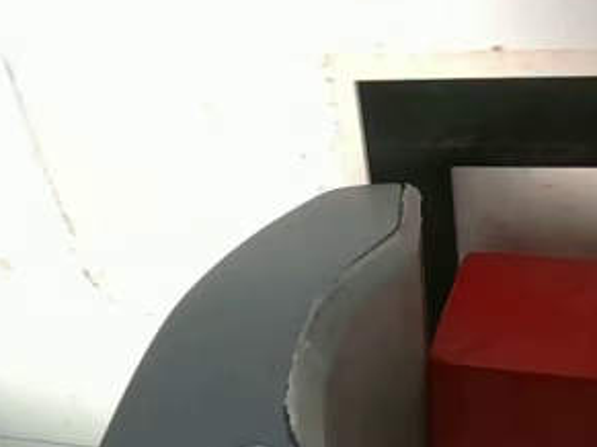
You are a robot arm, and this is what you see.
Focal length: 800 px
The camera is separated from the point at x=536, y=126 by 0.151 m.
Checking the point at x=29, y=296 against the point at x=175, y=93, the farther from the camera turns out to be the point at x=29, y=296.
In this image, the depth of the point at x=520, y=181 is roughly 0.157 m.
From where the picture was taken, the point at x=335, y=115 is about 0.165 m away.
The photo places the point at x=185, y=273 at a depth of 0.199 m.
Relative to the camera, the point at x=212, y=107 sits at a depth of 0.174 m.
